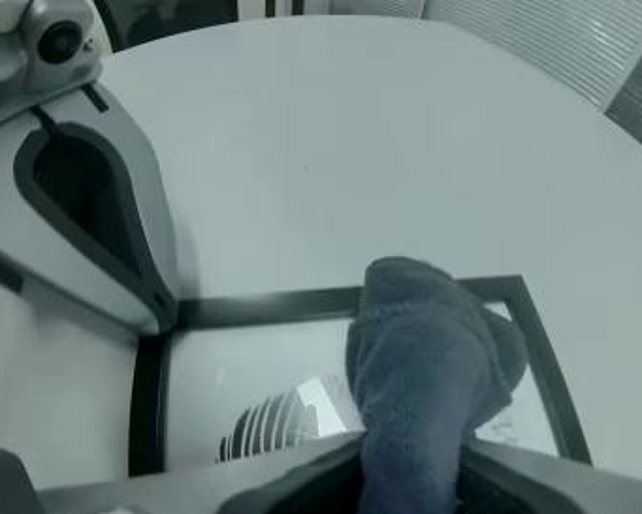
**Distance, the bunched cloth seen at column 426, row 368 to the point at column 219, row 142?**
Best guess: 0.243 m.

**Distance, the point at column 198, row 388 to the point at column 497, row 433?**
Best guess: 0.142 m.

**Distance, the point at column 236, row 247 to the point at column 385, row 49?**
Best guess: 0.453 m.

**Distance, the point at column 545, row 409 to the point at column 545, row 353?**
Best guess: 0.033 m.

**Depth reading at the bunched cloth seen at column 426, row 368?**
The camera is 0.085 m from the bunched cloth seen at column 426, row 368.

